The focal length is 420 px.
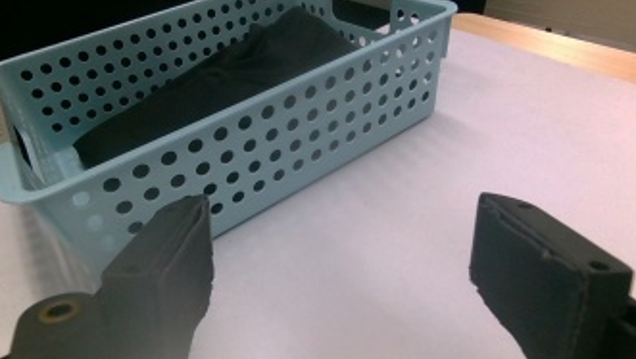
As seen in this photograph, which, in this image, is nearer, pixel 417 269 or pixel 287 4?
pixel 417 269

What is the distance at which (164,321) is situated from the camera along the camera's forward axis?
0.211 ft

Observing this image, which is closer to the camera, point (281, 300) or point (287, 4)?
point (281, 300)

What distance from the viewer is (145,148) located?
0.19 m

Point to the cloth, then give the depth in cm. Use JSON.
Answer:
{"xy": [225, 71], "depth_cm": 37.5}

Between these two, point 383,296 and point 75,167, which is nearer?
point 383,296

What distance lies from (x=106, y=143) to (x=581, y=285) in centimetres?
32.8

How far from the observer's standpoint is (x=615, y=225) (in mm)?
238

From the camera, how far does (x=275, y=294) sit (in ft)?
0.74

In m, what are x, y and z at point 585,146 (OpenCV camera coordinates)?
(0.183, -0.022, 0.291)

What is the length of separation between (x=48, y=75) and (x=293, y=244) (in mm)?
249

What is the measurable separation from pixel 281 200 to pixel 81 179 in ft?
0.42

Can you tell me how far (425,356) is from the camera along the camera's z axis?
0.630 ft

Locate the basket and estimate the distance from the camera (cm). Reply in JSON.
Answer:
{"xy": [283, 146], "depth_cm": 25.3}

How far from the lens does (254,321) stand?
214 mm

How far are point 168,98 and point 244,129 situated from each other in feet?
0.50

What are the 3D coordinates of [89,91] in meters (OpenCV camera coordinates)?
(-0.194, -0.075, 0.350)

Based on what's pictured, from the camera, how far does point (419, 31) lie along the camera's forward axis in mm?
271

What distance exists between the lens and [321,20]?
39.9 cm
